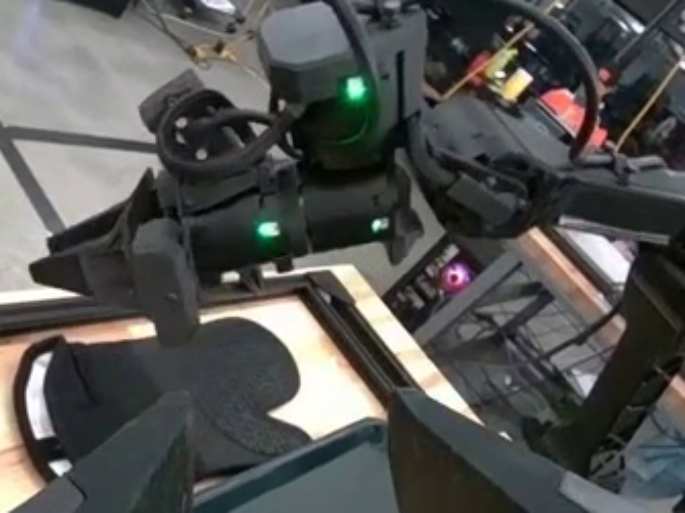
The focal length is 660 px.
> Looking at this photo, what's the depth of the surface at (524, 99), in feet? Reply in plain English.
Depth: 15.8 feet.
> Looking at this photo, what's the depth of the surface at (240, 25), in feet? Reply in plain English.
Depth: 15.7 feet.
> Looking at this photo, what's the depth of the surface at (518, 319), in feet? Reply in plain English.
Depth: 10.9 feet.
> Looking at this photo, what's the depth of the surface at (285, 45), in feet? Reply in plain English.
Depth: 1.0 feet.
